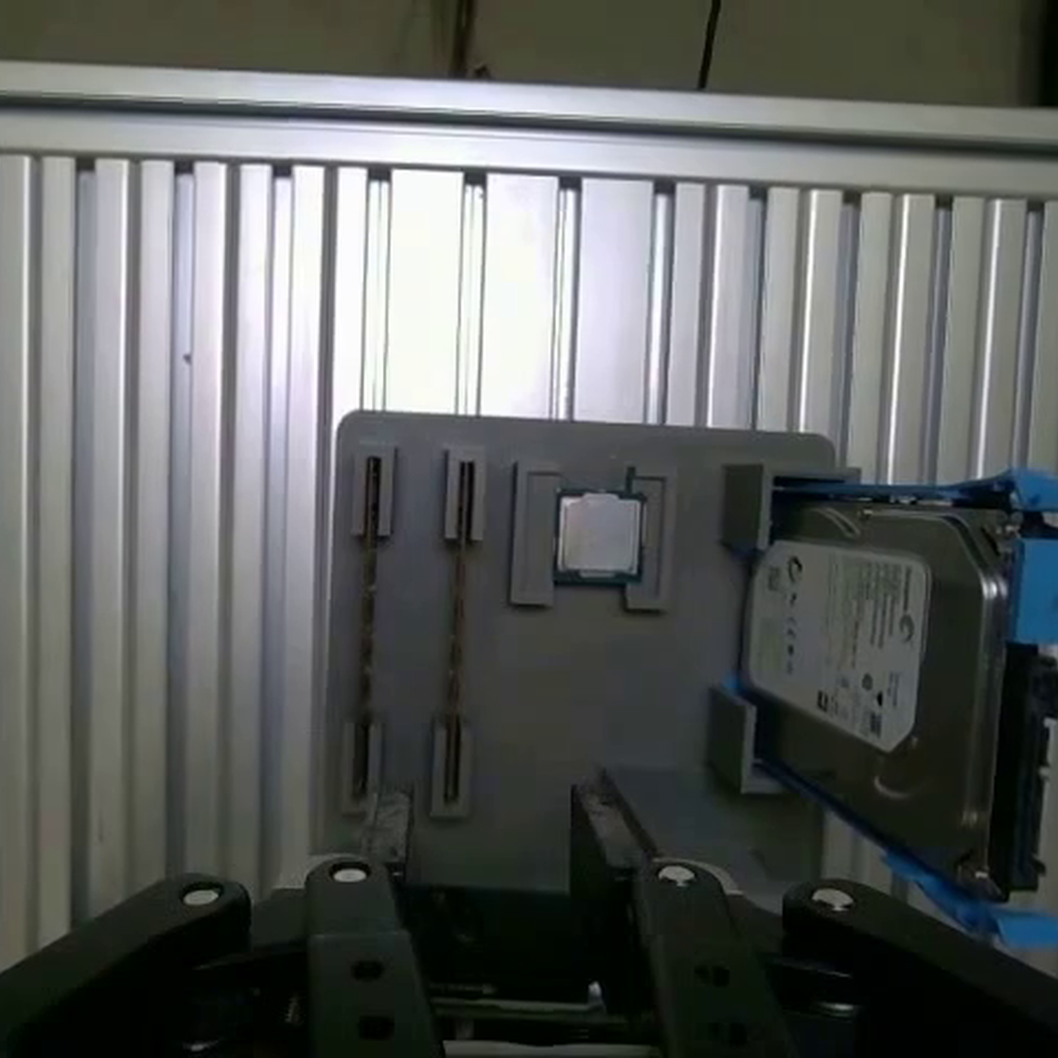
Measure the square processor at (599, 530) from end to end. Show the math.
Physical size ≈ 3.6 cm
Edges: (598, 582), (601, 491)
Apparent size = √((601 − 598)² + (582 − 491)²) = 91 px
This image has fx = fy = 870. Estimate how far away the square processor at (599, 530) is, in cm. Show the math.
Distance from the camera = focal length × physical size / apparent size = 870 × 3.6 / 91 = 34.4 cm
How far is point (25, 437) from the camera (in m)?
0.355
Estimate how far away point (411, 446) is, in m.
0.353
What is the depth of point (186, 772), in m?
0.366
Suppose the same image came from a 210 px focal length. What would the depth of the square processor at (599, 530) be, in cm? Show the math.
Distance from the camera = focal length × physical size / apparent size = 210 × 3.6 / 91 = 8.3 cm
